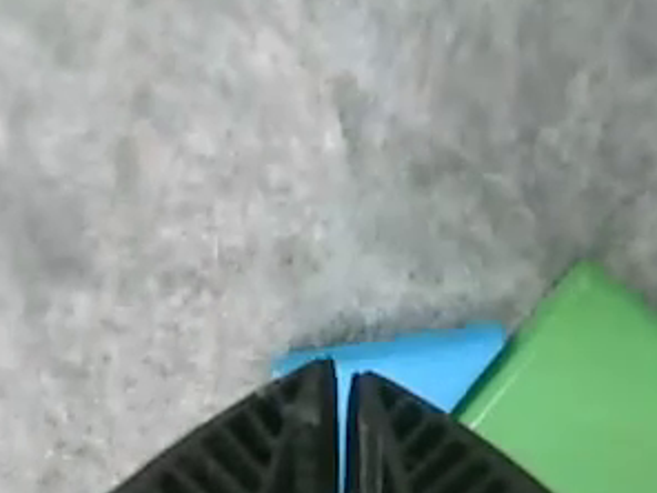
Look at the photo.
**Question:** distance camera the blue triangle at pixel [407, 360]
Answer in cm. Format: JSON
**Answer:** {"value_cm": 14.8}

**Question:** How much is the distance from the point at [127, 467] to the blue triangle at pixel [407, 360]? Answer in cm. Format: JSON
**Answer:** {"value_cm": 4.9}

**Question:** How far into the scene is the point at [542, 5], counting from the camera? Answer in cm. Format: JSON
**Answer:** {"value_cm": 13.7}

**Question:** Report the depth value at the green square at pixel [615, 405]. Answer in cm. Format: JSON
**Answer:** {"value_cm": 14.4}

**Question:** What's the depth to the point at [220, 118]? Answer in cm. Format: JSON
**Answer:** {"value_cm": 14.5}

**Question:** How much distance separates the camera from the point at [54, 425]? Answer in cm. Format: JSON
**Answer:** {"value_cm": 16.0}

**Question:** What's the depth to the point at [560, 240]? Answer in cm. Format: JSON
**Answer:** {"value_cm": 14.6}

